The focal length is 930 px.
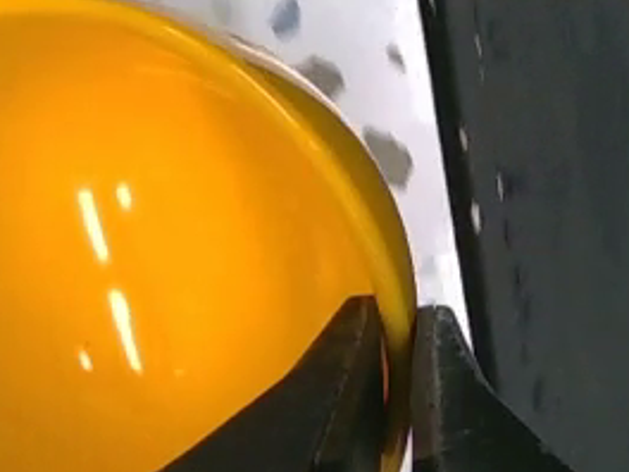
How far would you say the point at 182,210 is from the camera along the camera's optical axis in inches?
6.70

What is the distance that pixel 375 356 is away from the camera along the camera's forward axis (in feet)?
0.395

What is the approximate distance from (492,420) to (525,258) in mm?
188

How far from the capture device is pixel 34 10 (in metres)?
0.128

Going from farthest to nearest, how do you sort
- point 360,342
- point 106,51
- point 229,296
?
point 229,296 > point 106,51 > point 360,342

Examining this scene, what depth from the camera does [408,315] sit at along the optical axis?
0.132 meters

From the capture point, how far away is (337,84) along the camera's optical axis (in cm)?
26.7

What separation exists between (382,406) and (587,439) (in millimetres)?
210

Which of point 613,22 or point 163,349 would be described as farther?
point 613,22

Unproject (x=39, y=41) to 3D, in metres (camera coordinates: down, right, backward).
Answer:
(-0.030, -0.042, -0.147)

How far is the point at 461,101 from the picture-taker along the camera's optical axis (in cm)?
26.7

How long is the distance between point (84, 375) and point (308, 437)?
97mm

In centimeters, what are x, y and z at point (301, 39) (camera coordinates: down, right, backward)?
(-5.6, -0.3, -26.4)

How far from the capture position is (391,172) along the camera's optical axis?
27.2cm

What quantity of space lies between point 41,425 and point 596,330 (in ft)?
0.559

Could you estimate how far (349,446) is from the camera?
90 mm

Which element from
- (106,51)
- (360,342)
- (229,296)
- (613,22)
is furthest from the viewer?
(613,22)

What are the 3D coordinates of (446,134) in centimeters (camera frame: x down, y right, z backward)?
(-3.0, 3.9, -27.0)

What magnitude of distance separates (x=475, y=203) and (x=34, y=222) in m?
0.140

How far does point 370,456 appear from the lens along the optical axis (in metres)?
0.088

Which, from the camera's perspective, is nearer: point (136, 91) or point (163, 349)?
point (136, 91)

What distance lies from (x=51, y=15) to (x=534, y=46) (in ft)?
0.553

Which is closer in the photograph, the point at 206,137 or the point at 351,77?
the point at 206,137
